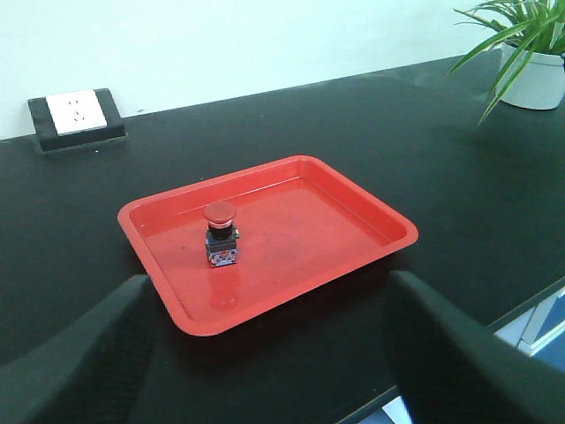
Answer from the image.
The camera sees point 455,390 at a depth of 8.3 centimetres.
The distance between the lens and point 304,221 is 62.1 centimetres.
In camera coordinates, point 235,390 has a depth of 40.4 centimetres.
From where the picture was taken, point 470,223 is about 63.8 centimetres away.
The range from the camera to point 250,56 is 100.6 centimetres.
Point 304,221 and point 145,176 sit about 28.3 centimetres from each other.
